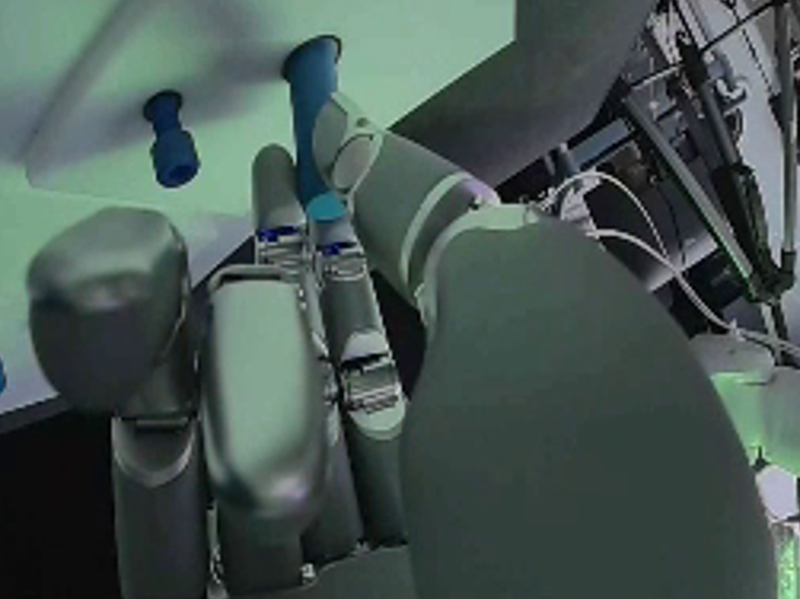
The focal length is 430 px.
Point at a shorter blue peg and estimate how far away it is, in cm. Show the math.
Location: (170, 138)
Endpoints: (162, 94), (180, 184)
Span in pixels = √((180 - 162)² + (184 - 94)²) = 92 px
True span ≈ 2.2 cm
Depth = focal length · true span / span in pixels = 430 · 2.2 / 92 = 10.3 cm
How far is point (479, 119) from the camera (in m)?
0.312
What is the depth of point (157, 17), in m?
0.082
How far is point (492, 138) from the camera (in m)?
0.378
